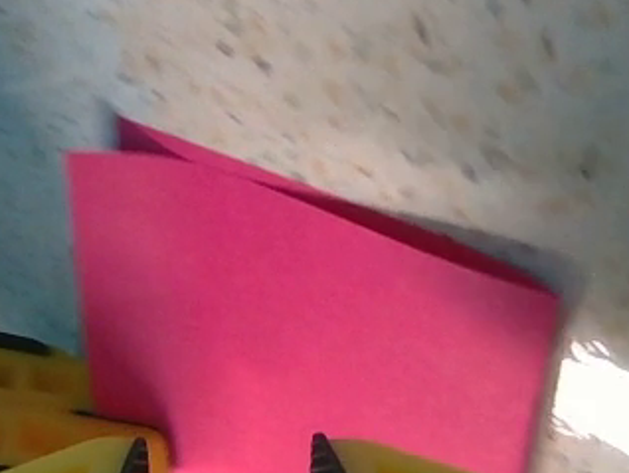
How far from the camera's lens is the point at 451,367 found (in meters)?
0.120

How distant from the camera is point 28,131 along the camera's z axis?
176 millimetres

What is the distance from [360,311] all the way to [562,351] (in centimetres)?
3.2

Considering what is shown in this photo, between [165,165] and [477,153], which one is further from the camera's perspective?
[165,165]

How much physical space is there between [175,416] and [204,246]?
48 millimetres

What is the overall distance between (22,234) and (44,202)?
1.9 cm

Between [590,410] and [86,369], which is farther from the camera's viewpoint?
[86,369]

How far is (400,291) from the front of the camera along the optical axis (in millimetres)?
121

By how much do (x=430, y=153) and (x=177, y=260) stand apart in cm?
6.6

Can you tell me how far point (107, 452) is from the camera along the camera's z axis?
82mm

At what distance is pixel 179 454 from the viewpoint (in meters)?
0.181

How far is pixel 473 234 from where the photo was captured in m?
0.110

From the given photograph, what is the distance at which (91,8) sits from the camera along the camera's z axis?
0.477 ft

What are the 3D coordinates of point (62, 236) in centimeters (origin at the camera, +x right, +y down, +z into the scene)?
(-6.1, 0.0, 18.1)

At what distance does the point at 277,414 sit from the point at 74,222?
0.059m

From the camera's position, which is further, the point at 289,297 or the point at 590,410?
the point at 289,297

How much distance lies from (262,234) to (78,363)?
0.077m

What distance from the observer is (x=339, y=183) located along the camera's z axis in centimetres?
12.1

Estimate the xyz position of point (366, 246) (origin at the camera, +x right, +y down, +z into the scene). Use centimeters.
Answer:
(0.8, 0.1, 12.2)

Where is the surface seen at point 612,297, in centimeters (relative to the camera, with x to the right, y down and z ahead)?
(3.6, 0.7, 10.0)

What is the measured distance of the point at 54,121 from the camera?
0.550 ft

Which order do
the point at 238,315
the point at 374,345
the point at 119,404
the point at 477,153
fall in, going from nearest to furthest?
the point at 477,153, the point at 374,345, the point at 238,315, the point at 119,404

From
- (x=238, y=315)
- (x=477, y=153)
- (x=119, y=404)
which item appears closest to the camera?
(x=477, y=153)
